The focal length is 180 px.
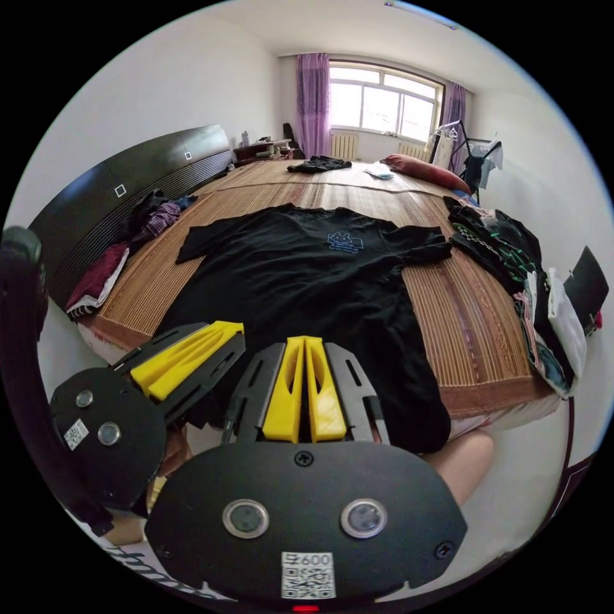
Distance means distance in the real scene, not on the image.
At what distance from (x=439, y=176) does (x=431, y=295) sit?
157.9cm

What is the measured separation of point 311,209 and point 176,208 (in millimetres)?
935

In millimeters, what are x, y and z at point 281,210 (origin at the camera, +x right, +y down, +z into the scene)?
(-123, -482, 761)

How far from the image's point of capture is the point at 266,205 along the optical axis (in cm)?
83.1

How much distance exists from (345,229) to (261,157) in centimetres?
236.7

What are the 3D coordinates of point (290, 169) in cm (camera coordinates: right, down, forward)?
(-14.5, -124.0, 126.4)

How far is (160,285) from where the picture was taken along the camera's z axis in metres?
0.543

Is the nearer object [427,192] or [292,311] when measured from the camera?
[292,311]

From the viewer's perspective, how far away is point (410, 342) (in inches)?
15.07

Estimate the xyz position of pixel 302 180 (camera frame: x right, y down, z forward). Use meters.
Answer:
(-0.033, -0.948, 1.078)

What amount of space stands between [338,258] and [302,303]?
21.2cm

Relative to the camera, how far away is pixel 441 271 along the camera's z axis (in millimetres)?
520

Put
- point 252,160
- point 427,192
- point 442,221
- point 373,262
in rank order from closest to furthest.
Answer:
1. point 373,262
2. point 442,221
3. point 427,192
4. point 252,160

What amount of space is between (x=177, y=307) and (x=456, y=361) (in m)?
0.787

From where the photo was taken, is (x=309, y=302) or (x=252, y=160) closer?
(x=309, y=302)

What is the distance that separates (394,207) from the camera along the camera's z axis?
2.647ft

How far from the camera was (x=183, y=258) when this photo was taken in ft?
2.010

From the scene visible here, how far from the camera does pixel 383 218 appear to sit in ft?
2.394

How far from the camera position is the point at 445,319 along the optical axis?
417mm

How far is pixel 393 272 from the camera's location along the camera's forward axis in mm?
503

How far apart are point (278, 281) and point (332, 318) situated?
19.1cm

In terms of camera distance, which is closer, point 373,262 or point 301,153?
point 373,262

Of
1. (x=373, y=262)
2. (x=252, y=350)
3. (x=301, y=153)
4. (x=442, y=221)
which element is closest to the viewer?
(x=252, y=350)
